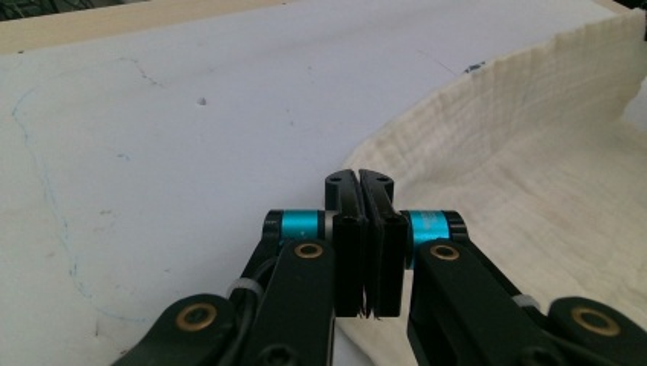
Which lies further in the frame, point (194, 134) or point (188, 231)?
point (194, 134)

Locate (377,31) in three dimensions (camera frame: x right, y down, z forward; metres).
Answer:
(0.050, -0.140, 0.304)

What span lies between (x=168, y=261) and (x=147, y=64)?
0.149 meters

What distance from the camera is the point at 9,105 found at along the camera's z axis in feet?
0.614

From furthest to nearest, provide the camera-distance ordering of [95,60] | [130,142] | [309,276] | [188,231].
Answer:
1. [95,60]
2. [130,142]
3. [188,231]
4. [309,276]

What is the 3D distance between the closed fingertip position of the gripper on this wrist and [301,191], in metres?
0.072

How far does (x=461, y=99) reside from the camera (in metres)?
0.184

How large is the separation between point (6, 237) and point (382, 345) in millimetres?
167

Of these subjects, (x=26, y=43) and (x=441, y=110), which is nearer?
(x=441, y=110)

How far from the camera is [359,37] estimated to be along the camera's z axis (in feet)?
0.959

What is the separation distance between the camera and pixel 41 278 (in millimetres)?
136

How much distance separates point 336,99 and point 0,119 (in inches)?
7.69

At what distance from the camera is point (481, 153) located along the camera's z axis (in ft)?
0.686

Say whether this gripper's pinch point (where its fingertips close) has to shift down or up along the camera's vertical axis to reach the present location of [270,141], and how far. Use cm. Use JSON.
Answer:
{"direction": "up", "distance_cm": 3.3}

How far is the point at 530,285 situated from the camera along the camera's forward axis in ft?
0.555

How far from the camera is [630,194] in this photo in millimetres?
221

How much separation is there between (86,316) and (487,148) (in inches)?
8.97

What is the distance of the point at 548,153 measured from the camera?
229mm

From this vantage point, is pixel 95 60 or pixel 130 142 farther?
pixel 95 60

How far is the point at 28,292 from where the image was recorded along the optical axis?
0.132m

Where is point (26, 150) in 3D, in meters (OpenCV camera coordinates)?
(-0.155, -0.017, 0.172)

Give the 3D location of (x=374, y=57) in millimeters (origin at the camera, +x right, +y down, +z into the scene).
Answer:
(42, -105, 276)

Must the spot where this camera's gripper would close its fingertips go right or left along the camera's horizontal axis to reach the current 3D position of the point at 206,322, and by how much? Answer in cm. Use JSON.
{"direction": "left", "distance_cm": 2.9}

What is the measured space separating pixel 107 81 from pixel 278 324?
8.80 inches

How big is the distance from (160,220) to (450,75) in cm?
24.6

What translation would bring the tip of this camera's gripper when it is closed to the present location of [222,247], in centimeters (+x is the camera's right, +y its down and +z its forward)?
(-5.8, 2.3, 4.3)

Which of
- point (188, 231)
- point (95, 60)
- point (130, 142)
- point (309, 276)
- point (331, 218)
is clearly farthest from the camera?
point (95, 60)
